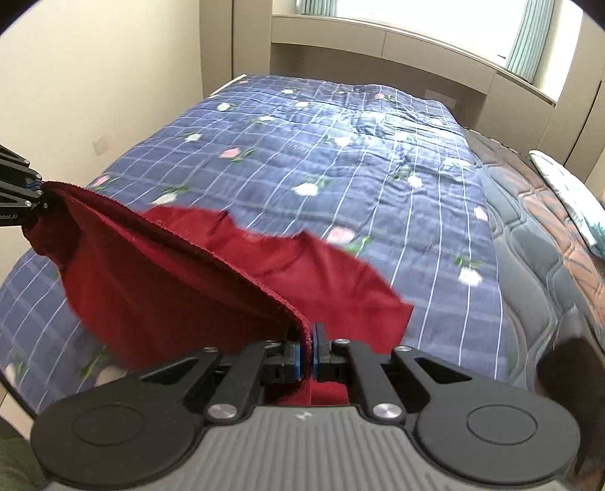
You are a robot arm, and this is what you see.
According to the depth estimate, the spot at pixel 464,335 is 0.36m from the camera.
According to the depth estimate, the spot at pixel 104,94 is 0.96m from the camera.
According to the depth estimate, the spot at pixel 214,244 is 0.43m from the camera.
